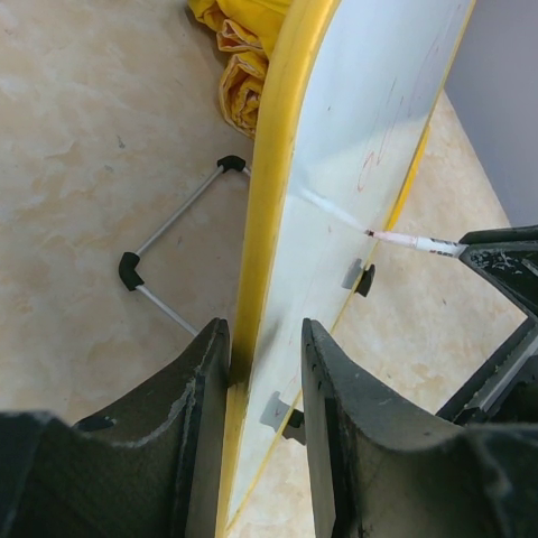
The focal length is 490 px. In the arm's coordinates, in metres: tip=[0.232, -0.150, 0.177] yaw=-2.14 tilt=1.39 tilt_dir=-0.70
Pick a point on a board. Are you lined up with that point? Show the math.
Board: at (331, 90)
Spot straight below the gripper: (264, 331)
Offset right in the image ≈ -0.026 m, after correcting for the viewing angle (in raw pixels, the point is right of the landing spot)
Offset up in the image ≈ 0.031 m
Image right, in the arm's axes = (cos(yaw), sin(yaw)) = (cos(-2.14), sin(-2.14)) = (-0.539, -0.842)
Image up, in the arm's axes = (-sin(yaw), cos(yaw)) = (0.842, -0.539)
Move = offset right · image right + offset up · image up = -0.026 · (-0.539, -0.842) + 0.031 · (0.842, -0.539) = (0.040, 0.005) m
Goal = tip + move = (0.232, -0.150) + (0.040, 0.005) = (0.272, -0.145) m
Length of the move = √(0.040² + 0.005²) = 0.040 m
Lined up (within 0.02 m)? 0.040 ≥ 0.02, so no
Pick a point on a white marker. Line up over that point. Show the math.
White marker: at (450, 249)
Spot straight below the gripper: (264, 331)
Offset right in the image ≈ 0.177 m
Offset up in the image ≈ 0.107 m
Image right, in the arm's axes = (cos(yaw), sin(yaw)) = (cos(-2.14), sin(-2.14)) = (-0.539, -0.842)
Image up, in the arm's axes = (-sin(yaw), cos(yaw)) = (0.842, -0.539)
Move = offset right · image right + offset up · image up = 0.177 · (-0.539, -0.842) + 0.107 · (0.842, -0.539) = (-0.005, -0.207) m
Goal = tip + move = (0.232, -0.150) + (-0.005, -0.207) = (0.227, -0.357) m
Length of the move = √((-0.005)² + (-0.207)²) = 0.207 m
Lined up before the move (within 0.02 m)? 0.207 ≥ 0.02, so no
